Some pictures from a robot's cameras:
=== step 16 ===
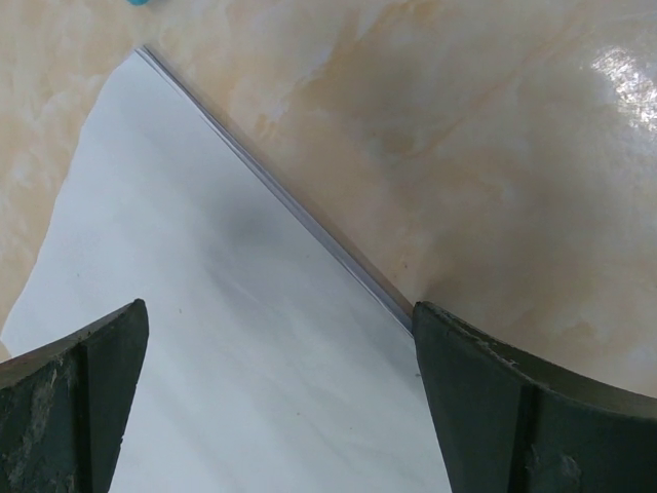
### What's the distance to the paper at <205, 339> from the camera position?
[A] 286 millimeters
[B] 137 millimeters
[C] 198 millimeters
[C] 198 millimeters

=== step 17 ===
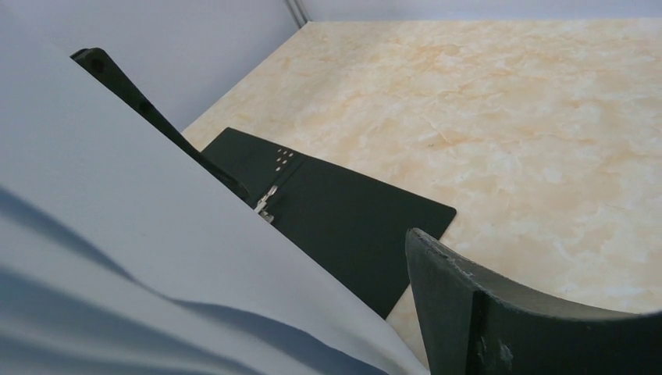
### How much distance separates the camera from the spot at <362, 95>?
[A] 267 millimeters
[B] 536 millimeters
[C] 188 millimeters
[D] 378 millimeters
[B] 536 millimeters

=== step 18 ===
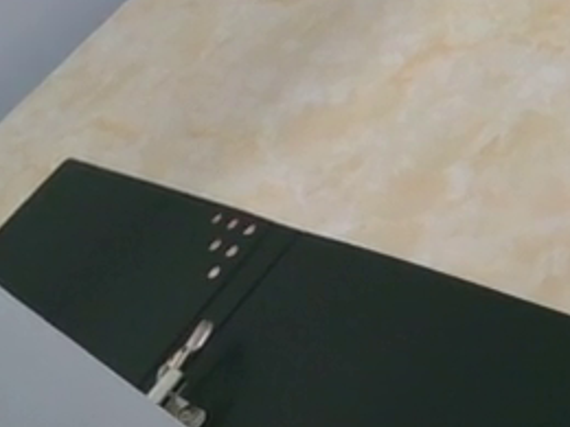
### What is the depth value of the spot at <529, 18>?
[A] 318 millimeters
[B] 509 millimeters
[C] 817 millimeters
[B] 509 millimeters

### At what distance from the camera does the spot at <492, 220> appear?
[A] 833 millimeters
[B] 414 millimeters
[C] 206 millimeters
[B] 414 millimeters

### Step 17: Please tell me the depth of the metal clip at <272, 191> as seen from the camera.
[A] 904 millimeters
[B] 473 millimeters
[B] 473 millimeters

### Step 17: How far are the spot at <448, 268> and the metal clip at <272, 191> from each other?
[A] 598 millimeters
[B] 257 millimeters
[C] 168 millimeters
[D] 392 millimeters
[D] 392 millimeters

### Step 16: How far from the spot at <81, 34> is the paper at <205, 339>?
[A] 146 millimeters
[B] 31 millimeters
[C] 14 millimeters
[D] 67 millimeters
[A] 146 millimeters

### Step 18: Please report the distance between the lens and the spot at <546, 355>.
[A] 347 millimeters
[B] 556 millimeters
[A] 347 millimeters

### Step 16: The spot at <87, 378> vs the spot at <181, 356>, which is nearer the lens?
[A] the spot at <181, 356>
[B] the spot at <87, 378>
[B] the spot at <87, 378>

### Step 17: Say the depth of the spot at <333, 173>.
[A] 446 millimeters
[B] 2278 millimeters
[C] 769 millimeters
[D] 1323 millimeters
[A] 446 millimeters

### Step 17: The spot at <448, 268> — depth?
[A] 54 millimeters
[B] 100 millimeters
[B] 100 millimeters

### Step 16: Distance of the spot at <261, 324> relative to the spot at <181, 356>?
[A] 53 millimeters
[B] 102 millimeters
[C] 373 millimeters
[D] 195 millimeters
[A] 53 millimeters

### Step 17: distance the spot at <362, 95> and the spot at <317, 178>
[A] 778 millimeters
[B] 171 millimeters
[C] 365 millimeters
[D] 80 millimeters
[B] 171 millimeters

